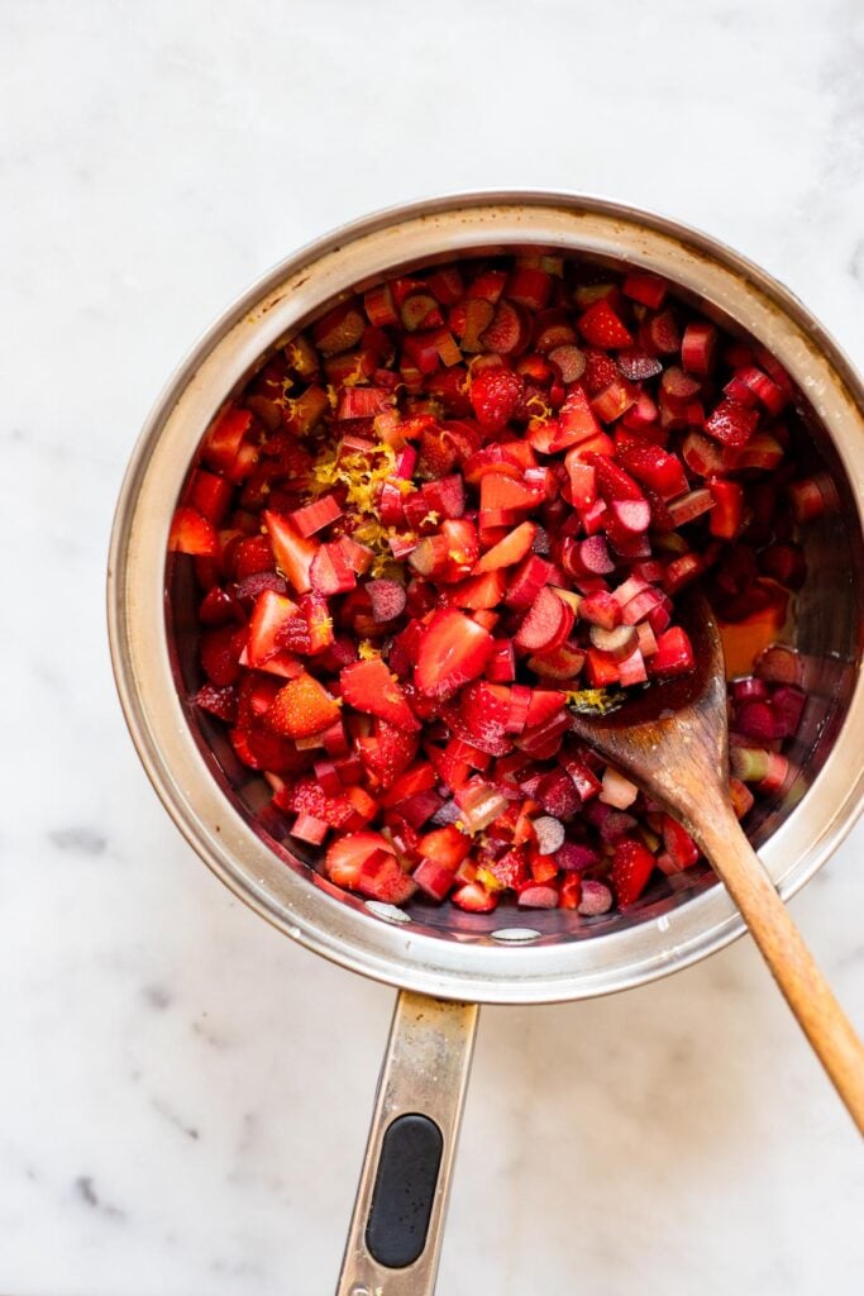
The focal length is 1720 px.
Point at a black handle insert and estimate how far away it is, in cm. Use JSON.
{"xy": [404, 1190], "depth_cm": 47.8}
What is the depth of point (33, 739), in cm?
58.0
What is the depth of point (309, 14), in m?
0.568
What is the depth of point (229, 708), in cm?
52.6
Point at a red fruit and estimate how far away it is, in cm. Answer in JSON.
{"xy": [450, 653], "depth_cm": 51.6}
